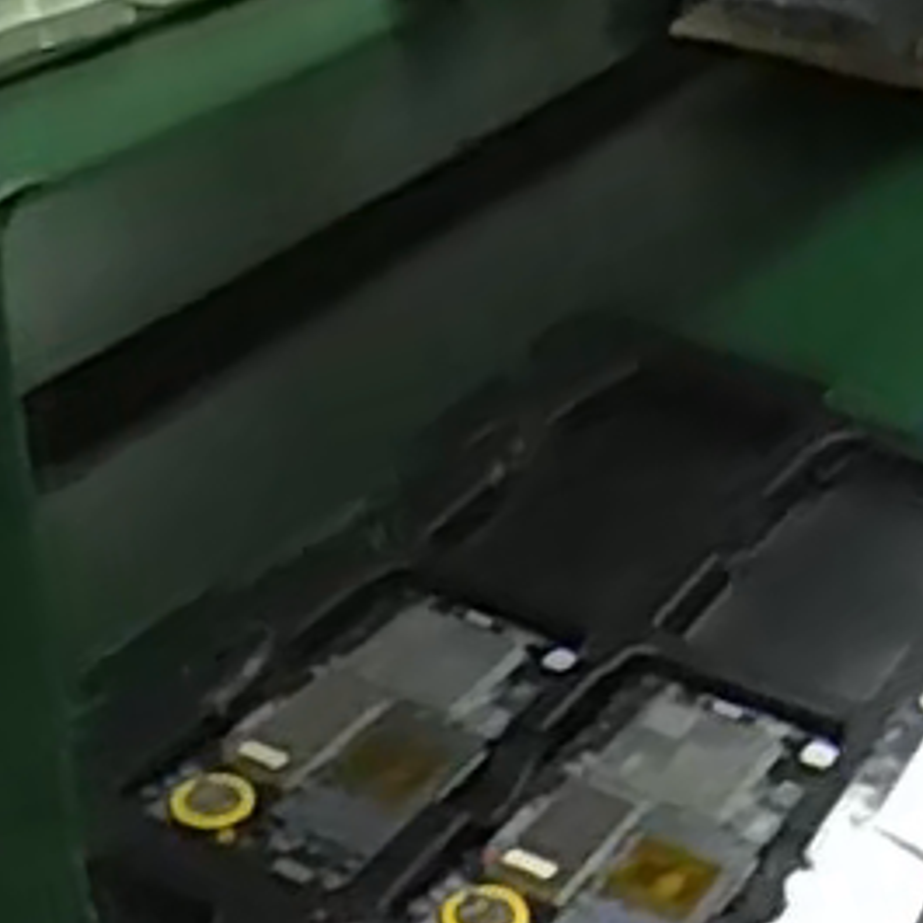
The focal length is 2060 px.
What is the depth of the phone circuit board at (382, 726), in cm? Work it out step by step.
Opposite edges: (146, 810), (565, 653)
True size ≈ 12.3 cm
Size in the image = √((565 - 146)² + (810 - 653)²) = 447 px
Distance from the camera = focal length × true size / size in the image = 2060 × 12.3 / 447 = 56.7 cm
